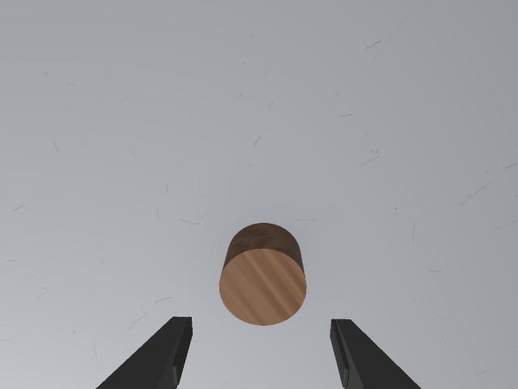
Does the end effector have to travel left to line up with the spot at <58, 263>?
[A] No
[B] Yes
[B]

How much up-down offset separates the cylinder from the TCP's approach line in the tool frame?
up by 0.7 cm

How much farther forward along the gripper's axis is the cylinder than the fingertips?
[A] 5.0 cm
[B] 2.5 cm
[B]

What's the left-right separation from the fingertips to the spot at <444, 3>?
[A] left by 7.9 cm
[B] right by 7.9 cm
[B]

